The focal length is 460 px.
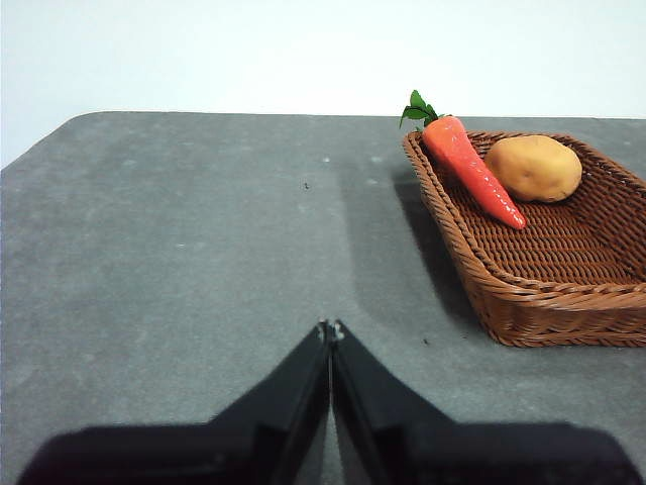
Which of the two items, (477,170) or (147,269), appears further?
(477,170)

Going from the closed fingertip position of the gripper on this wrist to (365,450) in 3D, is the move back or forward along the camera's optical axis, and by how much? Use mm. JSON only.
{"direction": "back", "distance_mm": 53}

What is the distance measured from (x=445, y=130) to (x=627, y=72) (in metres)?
0.496

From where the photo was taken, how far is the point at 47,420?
9.47 inches

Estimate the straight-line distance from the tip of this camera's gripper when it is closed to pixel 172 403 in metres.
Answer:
0.161

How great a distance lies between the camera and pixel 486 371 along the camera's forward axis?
0.932 ft

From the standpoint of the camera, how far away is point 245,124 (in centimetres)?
67.5

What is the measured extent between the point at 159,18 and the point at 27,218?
1.230ft

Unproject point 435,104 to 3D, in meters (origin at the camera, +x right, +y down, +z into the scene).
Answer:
(0.170, -0.226, 0.748)

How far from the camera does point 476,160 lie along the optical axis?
0.435 metres

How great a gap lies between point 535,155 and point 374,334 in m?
0.254

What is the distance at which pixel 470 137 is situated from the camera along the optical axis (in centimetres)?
49.0

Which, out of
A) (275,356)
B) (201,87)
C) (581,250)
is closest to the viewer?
(275,356)

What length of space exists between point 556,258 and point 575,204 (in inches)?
3.94

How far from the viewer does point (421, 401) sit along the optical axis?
0.086 m

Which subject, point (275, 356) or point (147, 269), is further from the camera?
point (147, 269)

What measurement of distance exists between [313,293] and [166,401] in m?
0.128

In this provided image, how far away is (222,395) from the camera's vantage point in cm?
25.9

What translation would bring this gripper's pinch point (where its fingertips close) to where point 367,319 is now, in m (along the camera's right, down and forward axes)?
(0.026, 0.027, 0.187)

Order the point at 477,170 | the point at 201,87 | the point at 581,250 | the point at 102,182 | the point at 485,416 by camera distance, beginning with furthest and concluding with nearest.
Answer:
the point at 201,87 → the point at 102,182 → the point at 477,170 → the point at 581,250 → the point at 485,416

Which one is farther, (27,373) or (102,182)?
(102,182)

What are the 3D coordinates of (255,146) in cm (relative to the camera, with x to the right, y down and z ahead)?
(-9.8, -12.7, 60.0)

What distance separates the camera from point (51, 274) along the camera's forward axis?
0.345 metres

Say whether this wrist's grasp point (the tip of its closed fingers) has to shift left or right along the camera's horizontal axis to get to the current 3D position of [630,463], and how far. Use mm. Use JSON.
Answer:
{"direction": "right", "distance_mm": 35}

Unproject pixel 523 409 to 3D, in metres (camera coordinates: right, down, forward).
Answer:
(0.109, 0.094, 0.261)

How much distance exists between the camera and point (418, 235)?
420mm

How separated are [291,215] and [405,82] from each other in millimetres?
394
